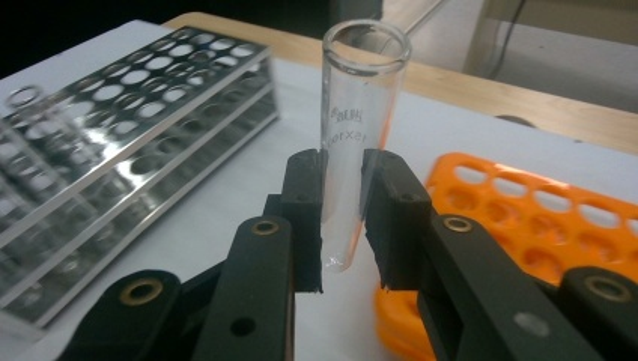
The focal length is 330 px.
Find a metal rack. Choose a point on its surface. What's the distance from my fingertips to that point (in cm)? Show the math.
Where the fingertips would meet: at (344, 199), depth ≈ 11.2 cm
Metal rack: at (113, 146), depth ≈ 19.2 cm
Forward = object depth − fingertip depth = 19.2 − 11.2 = 8.0 cm
Right of the fingertips ≈ -13.0 cm
Down from the fingertips ≈ -2.6 cm
Total distance = √(forward² + right² + down²) = √(8.0² + (-13.0)² + (-2.6)²) = 15.5 cm
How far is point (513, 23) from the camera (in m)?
1.176
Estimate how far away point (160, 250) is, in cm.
22.9
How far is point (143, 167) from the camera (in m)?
0.221
